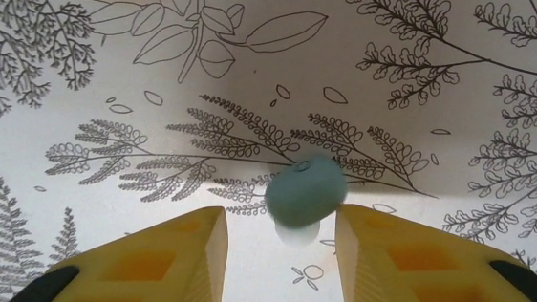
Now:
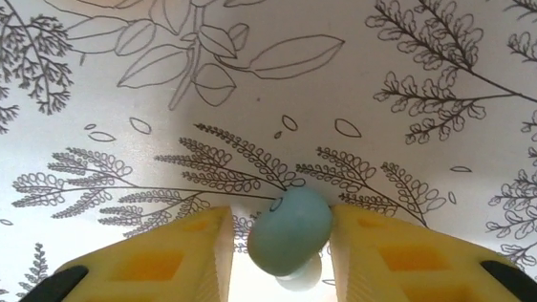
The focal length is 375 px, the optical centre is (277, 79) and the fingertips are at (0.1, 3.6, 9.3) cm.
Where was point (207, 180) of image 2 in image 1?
[213, 146]
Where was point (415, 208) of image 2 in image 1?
[401, 170]
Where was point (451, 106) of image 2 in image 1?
[427, 73]
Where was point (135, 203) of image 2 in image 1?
[150, 169]
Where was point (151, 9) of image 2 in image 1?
out of view
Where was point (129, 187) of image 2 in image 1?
[145, 155]
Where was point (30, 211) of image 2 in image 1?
[60, 178]
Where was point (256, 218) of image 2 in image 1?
[257, 181]
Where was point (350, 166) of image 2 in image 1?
[339, 131]
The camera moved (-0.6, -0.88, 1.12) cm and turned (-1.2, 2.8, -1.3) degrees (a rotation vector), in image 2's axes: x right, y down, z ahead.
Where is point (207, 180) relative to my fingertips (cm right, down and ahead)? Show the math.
In image 1: (213, 146)
Lens distortion: small
With the camera's turn undone = (213, 146) rotated by (1.2, -2.8, 1.3) degrees = (193, 137)
Disparity in y = 137 - 180 = -43 px
Pixels from centre = 137 - 79 = 58 px
Depth = (focal length × move down - pixels from centre × move ahead) / disparity = (375 × (-0.88) - 58 × 1.12) / (-43) = (-330 - 64.96) / (-43) = -394.96 / (-43) = 9.2 cm
Right of the camera = (x - centre x) × depth / focal length = (207 - 277) × 9.2 / 375 = -1.7 cm
Down from the camera = (y - centre y) × depth / focal length = (180 - 79) × 9.2 / 375 = 2.5 cm
Offset = (right, down, depth) - fingertips = (-1.7, 2.5, 9.2) - (0.1, 3.6, 9.3) = (-1.8, -1.1, -0.1) cm
Between the fingers? maybe
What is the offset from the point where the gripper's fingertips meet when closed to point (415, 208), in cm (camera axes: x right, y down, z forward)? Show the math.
In image 1: (401, 170)
Lens distortion: small
With the camera's turn undone = (401, 170) rotated by (1.2, -2.8, 1.3) degrees = (378, 163)
Disparity in y = 163 - 208 = -45 px
Pixels from centre = 163 - 79 = 84 px
Depth = (focal length × move down - pixels from centre × move ahead) / disparity = (375 × (-0.88) - 84 × 1.12) / (-45) = (-330 - 94.08) / (-45) = -424.08 / (-45) = 9.4 cm
Right of the camera = (x - centre x) × depth / focal length = (415 - 277) × 9.4 / 375 = 3.5 cm
Down from the camera = (y - centre y) × depth / focal length = (208 - 79) × 9.4 / 375 = 3.2 cm
Offset = (right, down, depth) - fingertips = (3.5, 3.2, 9.4) - (0.1, 3.6, 9.3) = (3.4, -0.4, 0.1) cm
Between the fingers? maybe
